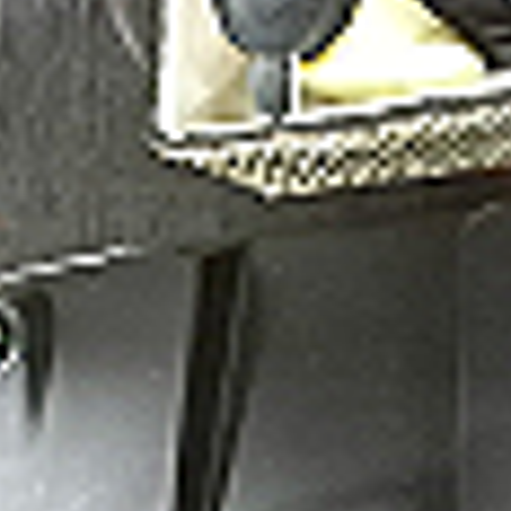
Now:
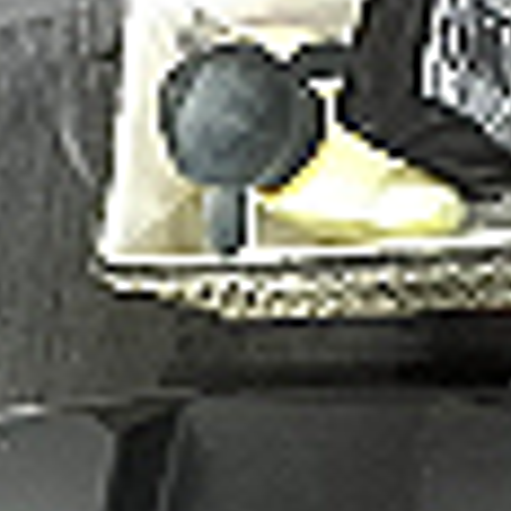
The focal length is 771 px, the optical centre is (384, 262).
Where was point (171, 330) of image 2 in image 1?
[215, 213]
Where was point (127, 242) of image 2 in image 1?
[181, 118]
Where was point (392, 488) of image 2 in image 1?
[437, 284]
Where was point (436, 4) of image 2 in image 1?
out of view
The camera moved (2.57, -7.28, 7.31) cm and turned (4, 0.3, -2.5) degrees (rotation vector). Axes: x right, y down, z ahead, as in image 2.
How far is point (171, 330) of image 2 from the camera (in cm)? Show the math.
Match in image 1: (215, 213)
Lens distortion: small
Without the rotation = (215, 213) rotated by (-4, -0.3, 2.5) degrees = (212, 259)
Disparity in y = 259 - 330 = -71 px
Pixels from centre = 259 - 262 = -3 px
Depth = (focal length × move down - pixels from centre × move ahead) / disparity = (771 × (-7.28) - (-3) × 7.31) / (-71) = (-5612.88 - (-21.93)) / (-71) = -5590.95 / (-71) = 78.7 cm
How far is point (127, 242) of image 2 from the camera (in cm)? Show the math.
Match in image 1: (181, 118)
Lens distortion: small
Without the rotation = (181, 118) rotated by (-4, -0.3, 2.5) degrees = (184, 164)
Disparity in y = 164 - 242 = -78 px
Pixels from centre = 164 - 262 = -98 px
Depth = (focal length × move down - pixels from centre × move ahead) / disparity = (771 × (-7.28) - (-98) × 7.31) / (-78) = (-5612.88 - (-716.38)) / (-78) = -4896.5 / (-78) = 62.8 cm
